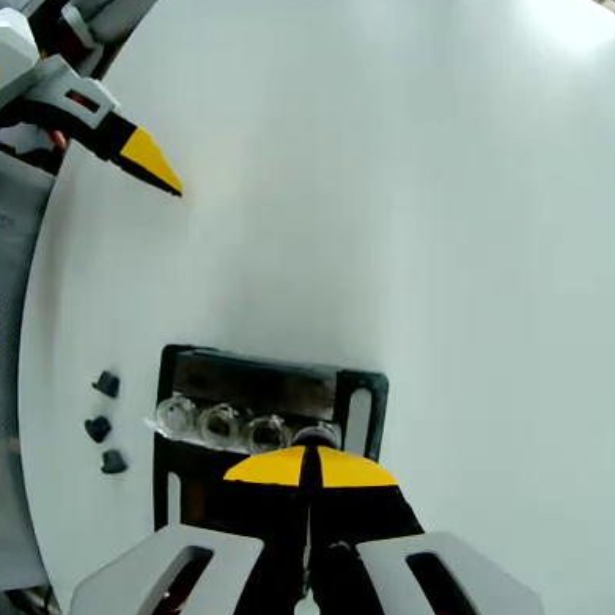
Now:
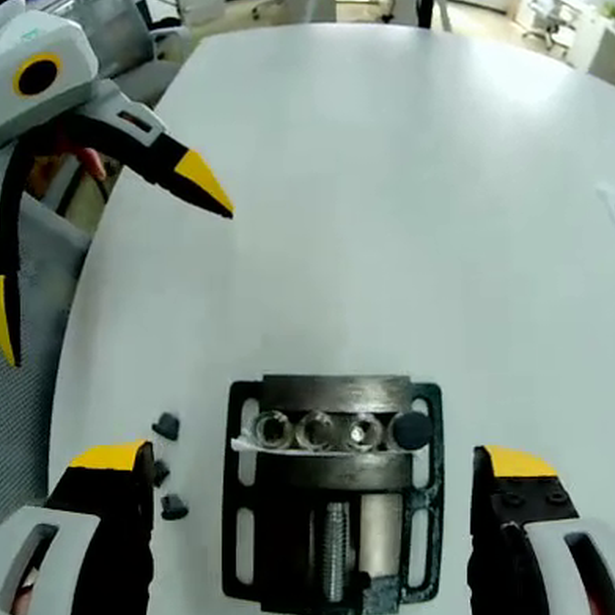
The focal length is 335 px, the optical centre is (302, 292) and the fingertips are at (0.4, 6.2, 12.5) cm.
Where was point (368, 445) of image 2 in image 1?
[269, 444]
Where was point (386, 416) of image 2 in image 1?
[293, 417]
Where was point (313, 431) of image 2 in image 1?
[218, 423]
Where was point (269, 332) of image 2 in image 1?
[222, 298]
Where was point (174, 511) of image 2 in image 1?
[114, 466]
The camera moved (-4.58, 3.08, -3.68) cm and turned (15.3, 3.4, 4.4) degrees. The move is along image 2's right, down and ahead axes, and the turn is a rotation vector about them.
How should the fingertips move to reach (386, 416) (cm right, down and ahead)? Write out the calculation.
In image 1: (293, 417)
Lens distortion: small
With the camera's turn undone = (293, 417) rotated by (-15.3, -3.4, -4.4) degrees = (285, 535)
Parallax in y = 535 - 416 = 119 px
Pixels from centre = 535 - 292 = 243 px
Depth = (focal length · move down - pixels from centre · move ahead) / parallax = (335 · 3.08 - 243 · (-3.68)) / 119 = (1031.8 - (-894.24)) / 119 = 1926.04 / 119 = 16.2 cm
Right of the camera ≈ 4.3 cm
Down from the camera ≈ 6.4 cm
From the fingertips = (right, down, depth) - fingertips = (4.3, 6.4, 16.2) - (0.4, 6.2, 12.5) = (3.9, 0.2, 3.7) cm
Between the fingers? no
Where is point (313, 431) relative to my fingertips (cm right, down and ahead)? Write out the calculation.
In image 1: (218, 423)
Lens distortion: small
With the camera's turn undone = (218, 423) rotated by (-15.3, -3.4, -4.4) degrees = (197, 554)
Parallax in y = 554 - 431 = 123 px
Pixels from centre = 554 - 292 = 262 px
Depth = (focal length · move down - pixels from centre · move ahead) / parallax = (335 · 3.08 - 262 · (-3.68)) / 123 = (1031.8 - (-964.16)) / 123 = 1995.96 / 123 = 16.2 cm
Right of the camera ≈ 0.6 cm
Down from the camera ≈ 7.1 cm
From the fingertips = (right, down, depth) - fingertips = (0.6, 7.1, 16.2) - (0.4, 6.2, 12.5) = (0.2, 0.9, 3.7) cm
Between the fingers? no
